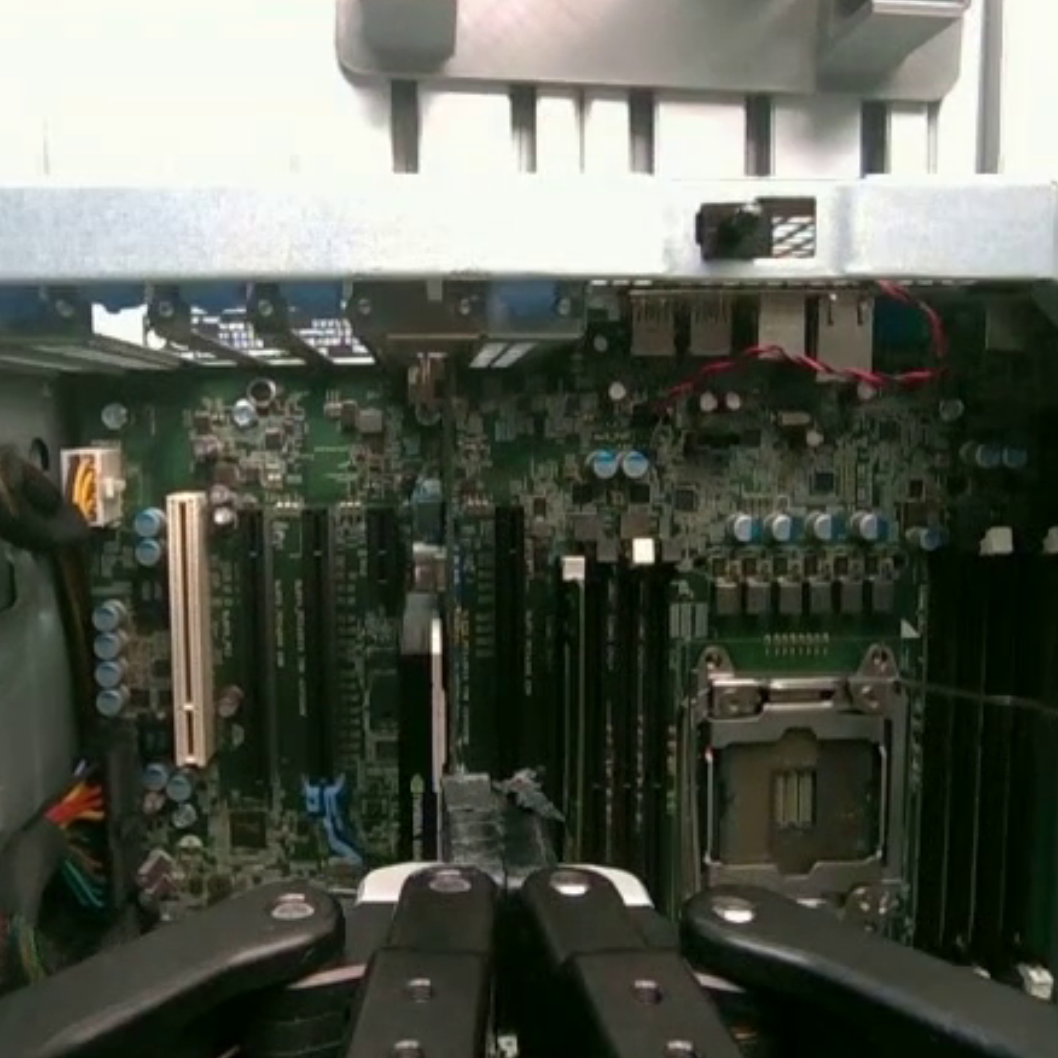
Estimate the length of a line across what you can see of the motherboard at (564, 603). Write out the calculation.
Actual size ≈ 27.3 cm
Edges: (94, 593), (925, 612)
Size in pixels = √((925 - 94)² + (612 - 593)²) = 831 px
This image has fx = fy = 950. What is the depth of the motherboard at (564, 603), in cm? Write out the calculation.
Depth = focal length · actual size / size in pixels = 950 · 27.3 / 831 = 31.2 cm
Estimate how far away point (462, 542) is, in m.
0.308
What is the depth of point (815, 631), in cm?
31.3
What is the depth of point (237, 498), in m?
0.305
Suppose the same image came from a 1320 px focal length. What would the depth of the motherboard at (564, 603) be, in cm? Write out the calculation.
Depth = focal length · actual size / size in pixels = 1320 · 27.3 / 831 = 43.4 cm
